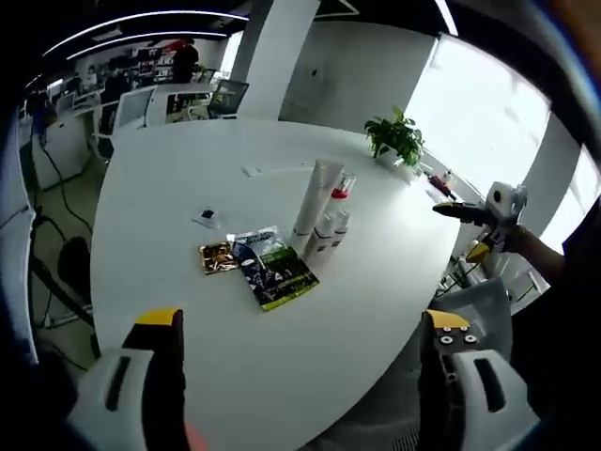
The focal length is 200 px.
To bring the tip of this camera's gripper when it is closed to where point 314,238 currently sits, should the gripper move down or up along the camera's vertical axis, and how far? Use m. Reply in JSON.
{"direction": "up", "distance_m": 0.029}

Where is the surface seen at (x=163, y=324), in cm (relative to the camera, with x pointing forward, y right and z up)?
(7.4, -7.3, -5.1)

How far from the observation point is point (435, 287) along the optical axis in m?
0.437

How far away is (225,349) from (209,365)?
0.036 meters

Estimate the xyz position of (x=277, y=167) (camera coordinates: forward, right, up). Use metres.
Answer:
(0.632, -0.088, 0.191)

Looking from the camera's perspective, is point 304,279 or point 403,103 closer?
point 304,279

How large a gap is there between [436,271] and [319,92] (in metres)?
3.326

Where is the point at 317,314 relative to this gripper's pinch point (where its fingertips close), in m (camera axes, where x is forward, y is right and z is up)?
(0.181, 0.025, -0.096)

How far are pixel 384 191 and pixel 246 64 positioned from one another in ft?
8.693

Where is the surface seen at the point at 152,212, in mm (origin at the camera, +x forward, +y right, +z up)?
(337, -329, 28)

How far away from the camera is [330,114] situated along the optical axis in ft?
9.256

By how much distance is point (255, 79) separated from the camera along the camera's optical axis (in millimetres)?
2135

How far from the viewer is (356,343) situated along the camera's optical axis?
0.279m

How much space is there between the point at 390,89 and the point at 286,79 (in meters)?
1.503

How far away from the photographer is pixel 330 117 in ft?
9.324

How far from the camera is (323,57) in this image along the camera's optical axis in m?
2.490

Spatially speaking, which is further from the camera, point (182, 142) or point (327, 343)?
point (182, 142)

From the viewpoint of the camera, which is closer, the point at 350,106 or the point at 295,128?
the point at 295,128

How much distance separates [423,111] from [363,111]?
0.869 metres

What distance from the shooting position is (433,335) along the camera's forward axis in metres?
0.075

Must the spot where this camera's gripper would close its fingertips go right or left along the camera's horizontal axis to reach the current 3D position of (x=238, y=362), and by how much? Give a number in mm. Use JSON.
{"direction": "left", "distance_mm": 86}

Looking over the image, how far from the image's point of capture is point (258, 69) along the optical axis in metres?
2.031

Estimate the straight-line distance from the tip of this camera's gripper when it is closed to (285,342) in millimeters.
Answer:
179

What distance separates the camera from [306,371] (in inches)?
8.95

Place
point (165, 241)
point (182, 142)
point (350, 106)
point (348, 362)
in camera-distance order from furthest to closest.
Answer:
point (350, 106) → point (182, 142) → point (165, 241) → point (348, 362)

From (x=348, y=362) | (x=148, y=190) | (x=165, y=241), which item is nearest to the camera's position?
(x=348, y=362)

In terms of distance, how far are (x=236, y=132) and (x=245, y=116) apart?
2.141m
